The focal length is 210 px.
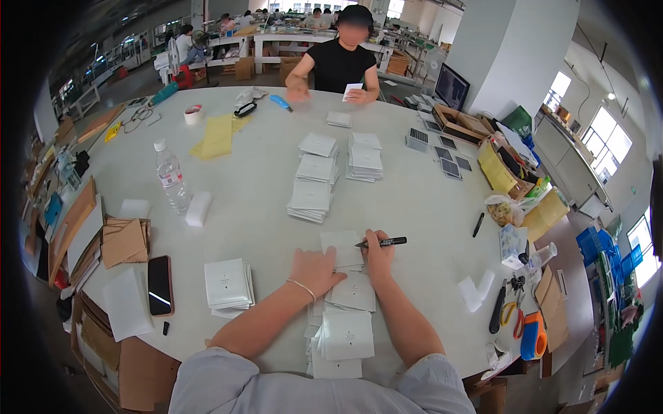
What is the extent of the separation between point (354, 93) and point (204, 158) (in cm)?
65.0

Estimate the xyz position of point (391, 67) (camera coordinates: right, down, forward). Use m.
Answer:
(0.742, -2.188, 2.713)

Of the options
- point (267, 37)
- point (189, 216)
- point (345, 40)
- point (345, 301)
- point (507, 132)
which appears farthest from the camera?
point (267, 37)

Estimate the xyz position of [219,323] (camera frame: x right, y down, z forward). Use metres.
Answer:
(-0.284, 0.265, 0.376)

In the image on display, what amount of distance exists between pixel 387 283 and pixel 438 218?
12.27 inches

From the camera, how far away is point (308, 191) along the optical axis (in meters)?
0.540

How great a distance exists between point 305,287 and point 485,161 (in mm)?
900

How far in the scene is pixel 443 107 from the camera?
39.95 inches

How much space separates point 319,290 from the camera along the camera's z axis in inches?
14.04

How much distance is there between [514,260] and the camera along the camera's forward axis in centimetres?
50.9

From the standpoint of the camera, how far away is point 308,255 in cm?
40.5

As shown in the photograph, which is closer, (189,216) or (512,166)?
(189,216)

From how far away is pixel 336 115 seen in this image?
0.833 meters

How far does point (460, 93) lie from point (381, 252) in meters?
1.329

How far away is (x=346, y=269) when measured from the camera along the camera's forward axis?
0.460m

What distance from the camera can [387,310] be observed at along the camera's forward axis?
0.392 metres

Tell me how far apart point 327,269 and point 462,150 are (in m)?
0.880

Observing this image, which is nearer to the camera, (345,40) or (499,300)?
(499,300)

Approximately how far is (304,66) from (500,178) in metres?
1.061

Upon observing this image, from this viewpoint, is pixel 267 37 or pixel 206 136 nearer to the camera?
pixel 206 136

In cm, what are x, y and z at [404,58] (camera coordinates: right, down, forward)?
(101.3, -249.7, 281.2)

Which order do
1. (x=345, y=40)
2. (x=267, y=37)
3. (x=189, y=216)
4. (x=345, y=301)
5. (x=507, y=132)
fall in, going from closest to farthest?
1. (x=345, y=301)
2. (x=189, y=216)
3. (x=345, y=40)
4. (x=507, y=132)
5. (x=267, y=37)

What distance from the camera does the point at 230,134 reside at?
0.682m
